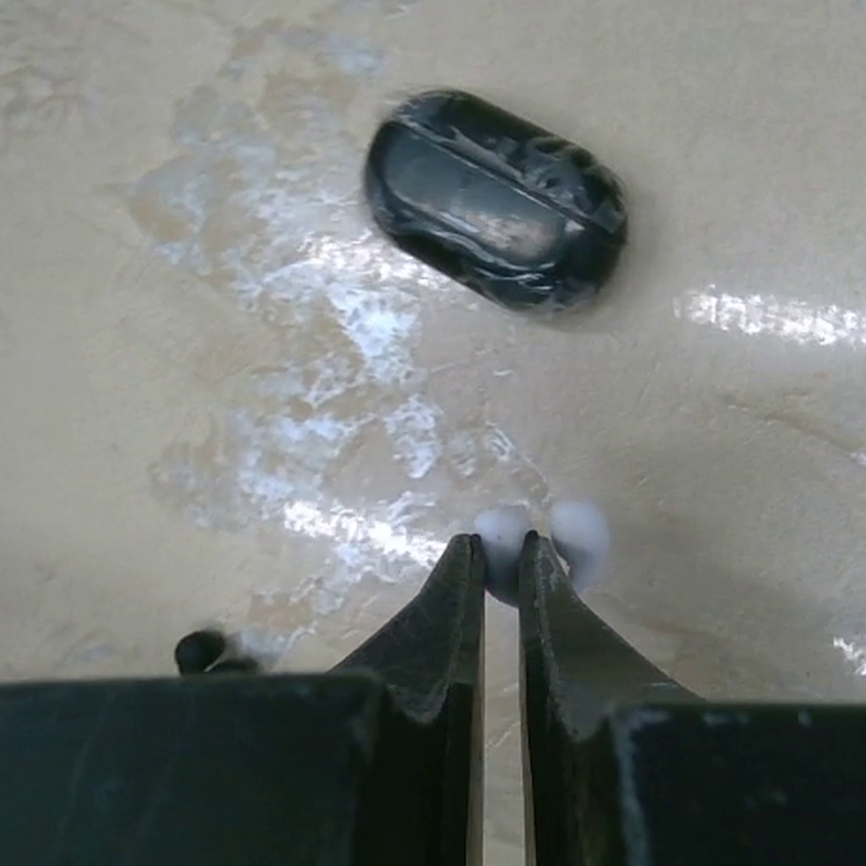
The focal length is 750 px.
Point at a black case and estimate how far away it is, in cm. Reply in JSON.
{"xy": [497, 199], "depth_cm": 16.3}
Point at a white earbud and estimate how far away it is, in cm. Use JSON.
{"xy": [497, 527], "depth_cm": 14.4}
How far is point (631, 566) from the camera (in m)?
0.186
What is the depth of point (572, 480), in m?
0.188
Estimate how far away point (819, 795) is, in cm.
3.1
